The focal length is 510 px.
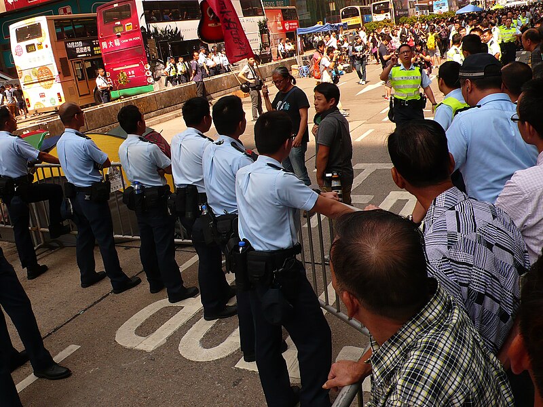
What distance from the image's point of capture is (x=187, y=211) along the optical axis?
443 centimetres

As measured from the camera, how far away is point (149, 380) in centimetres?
380

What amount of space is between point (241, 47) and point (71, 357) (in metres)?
5.88

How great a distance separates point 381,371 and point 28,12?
1550 inches

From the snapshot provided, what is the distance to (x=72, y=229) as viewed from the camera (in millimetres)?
6988

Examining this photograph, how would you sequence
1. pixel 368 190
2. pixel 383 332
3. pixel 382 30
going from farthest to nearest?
pixel 382 30 → pixel 368 190 → pixel 383 332

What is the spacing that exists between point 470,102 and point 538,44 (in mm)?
6036

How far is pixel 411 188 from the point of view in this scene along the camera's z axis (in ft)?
7.36

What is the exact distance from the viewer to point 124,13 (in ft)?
69.6

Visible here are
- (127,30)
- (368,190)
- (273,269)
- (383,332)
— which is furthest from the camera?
(127,30)

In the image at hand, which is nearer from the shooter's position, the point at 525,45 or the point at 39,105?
the point at 525,45

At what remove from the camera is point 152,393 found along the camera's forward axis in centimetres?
365

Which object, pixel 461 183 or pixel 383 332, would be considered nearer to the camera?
pixel 383 332

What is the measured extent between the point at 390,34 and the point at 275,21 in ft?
36.9

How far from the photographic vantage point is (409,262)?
146cm

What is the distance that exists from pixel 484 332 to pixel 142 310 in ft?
12.3

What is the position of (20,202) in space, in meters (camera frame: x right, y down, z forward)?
(-2.81, -0.01, 5.73)

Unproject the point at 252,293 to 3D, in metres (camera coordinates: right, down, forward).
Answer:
(-0.12, 0.54, 3.08)

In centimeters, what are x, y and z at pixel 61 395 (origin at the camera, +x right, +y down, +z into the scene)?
(-156, 143, 379)

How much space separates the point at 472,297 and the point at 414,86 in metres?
5.82

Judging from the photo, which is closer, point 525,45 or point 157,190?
point 157,190

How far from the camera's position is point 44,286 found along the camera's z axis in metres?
5.83

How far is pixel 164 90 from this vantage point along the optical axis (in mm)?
20281
